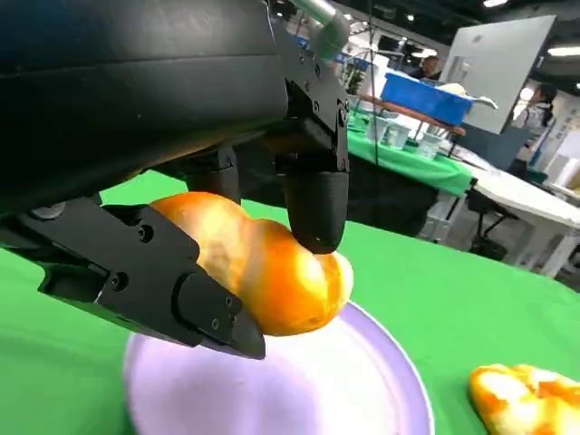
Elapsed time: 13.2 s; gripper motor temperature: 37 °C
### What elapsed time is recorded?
13.2 s

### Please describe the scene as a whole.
In the foreground, a black gripper holds a golden-brown, bread-like item over a pale purple plate on a green surface, and a similar item lies on the surface to the right. In the background, a blue container stands above a green-covered table, near white tables. The setting appears to be a large indoor space with ceiling lights, and people are visible in the distance.

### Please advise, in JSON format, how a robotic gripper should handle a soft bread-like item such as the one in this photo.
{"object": "bread-like item", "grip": "gentle, with only enough force to prevent slipping", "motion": "slow and smooth", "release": "lower it close to the surface before opening the fingers", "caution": "avoid squeezing, which may crush or tear it"}

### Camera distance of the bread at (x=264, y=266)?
5.2 inches from the camera.

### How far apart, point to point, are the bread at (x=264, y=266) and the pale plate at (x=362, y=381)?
6.8 inches

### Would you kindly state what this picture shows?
The picture shows a black robotic gripper holding a golden-brown, bread-like item above a pale purple plate on a green surface.

